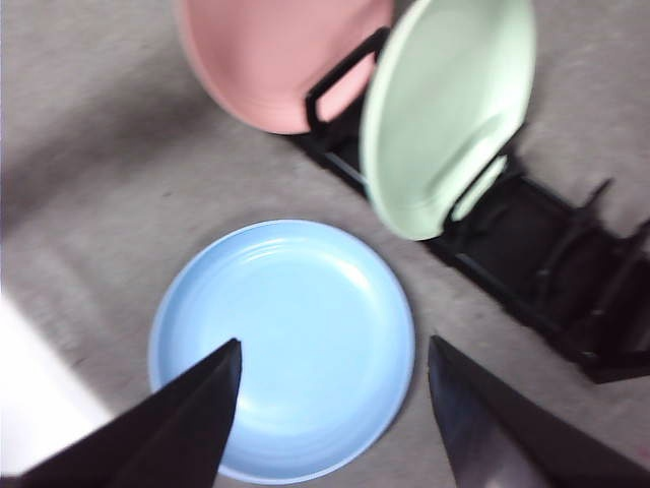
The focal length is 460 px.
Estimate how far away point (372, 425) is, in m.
0.349
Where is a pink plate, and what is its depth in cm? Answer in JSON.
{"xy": [275, 52], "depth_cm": 41.5}
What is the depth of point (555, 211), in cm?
41.1
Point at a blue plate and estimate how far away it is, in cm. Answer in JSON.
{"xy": [289, 341], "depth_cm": 37.5}
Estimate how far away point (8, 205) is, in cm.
41.8
